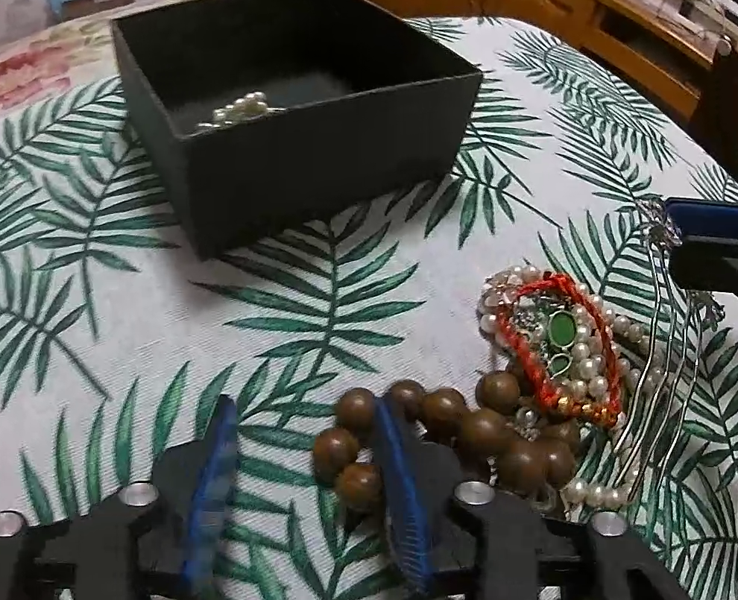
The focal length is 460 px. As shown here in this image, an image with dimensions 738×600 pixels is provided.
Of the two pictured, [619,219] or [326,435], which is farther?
[619,219]

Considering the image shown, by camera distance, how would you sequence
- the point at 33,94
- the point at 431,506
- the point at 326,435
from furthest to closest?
the point at 33,94 > the point at 326,435 > the point at 431,506

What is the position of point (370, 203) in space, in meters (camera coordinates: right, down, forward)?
(0.001, -0.041, 0.194)

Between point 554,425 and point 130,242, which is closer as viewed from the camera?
point 554,425

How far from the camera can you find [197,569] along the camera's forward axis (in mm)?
65

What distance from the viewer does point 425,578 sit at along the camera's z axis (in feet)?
0.221

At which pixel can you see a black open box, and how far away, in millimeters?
(301, 114), 133 millimeters

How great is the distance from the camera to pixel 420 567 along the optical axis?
7.0 cm

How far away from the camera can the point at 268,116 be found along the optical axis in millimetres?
127

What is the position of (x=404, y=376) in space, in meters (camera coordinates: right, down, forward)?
(0.012, 0.025, 0.150)

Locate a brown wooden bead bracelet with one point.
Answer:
(450, 434)

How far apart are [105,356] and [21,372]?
0.033 meters

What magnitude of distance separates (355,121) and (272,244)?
0.186 feet

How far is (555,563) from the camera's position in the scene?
6.8 centimetres

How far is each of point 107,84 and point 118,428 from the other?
213 mm

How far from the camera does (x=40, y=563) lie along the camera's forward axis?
0.054 m

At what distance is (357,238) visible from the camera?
0.182 meters

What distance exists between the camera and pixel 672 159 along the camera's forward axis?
28.8 centimetres

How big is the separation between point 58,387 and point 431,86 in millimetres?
169
